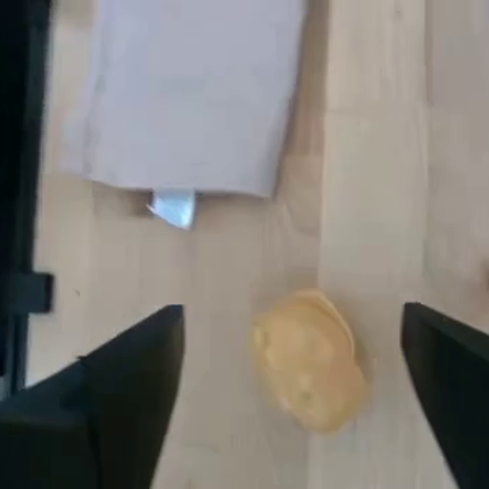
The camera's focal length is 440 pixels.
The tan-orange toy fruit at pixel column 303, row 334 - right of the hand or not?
yep

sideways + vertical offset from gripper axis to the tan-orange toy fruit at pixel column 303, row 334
1.2 centimeters right, 4.3 centimeters down

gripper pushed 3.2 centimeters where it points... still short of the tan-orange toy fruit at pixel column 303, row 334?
yep

